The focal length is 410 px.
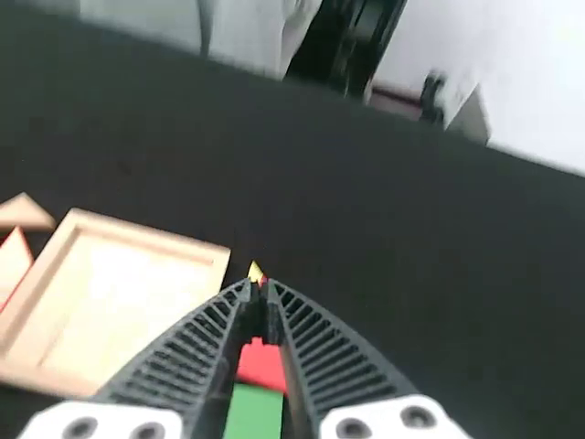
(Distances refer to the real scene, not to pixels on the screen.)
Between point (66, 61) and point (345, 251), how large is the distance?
32.9 centimetres

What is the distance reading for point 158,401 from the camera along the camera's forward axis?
0.261 feet

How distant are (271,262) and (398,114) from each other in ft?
0.819

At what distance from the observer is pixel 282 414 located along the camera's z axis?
254mm

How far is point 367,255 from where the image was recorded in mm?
336

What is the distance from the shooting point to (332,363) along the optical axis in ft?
0.303

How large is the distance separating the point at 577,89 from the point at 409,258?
106.1 cm

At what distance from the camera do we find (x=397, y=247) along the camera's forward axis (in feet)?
1.139

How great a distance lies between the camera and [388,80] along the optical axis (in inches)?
62.71

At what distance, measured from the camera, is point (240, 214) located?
1.104 ft

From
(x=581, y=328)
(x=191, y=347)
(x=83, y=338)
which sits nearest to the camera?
(x=191, y=347)

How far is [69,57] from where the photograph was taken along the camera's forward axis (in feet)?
1.365

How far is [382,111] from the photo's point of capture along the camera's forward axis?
0.461m

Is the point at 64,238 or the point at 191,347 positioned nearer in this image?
the point at 191,347

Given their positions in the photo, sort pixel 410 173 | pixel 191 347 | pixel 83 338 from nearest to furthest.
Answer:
1. pixel 191 347
2. pixel 83 338
3. pixel 410 173

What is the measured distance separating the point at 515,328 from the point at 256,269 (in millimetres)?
206

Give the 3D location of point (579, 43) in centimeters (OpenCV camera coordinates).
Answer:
(74.5, -43.4, 105.3)

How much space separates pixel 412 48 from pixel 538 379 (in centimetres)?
137.7

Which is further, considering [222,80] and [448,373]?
[222,80]

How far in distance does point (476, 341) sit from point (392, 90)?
1.414 m

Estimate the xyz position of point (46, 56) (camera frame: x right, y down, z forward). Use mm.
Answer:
(-237, -155, 410)

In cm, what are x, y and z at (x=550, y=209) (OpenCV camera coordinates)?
(26.3, -0.4, 41.5)

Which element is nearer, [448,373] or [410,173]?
[448,373]
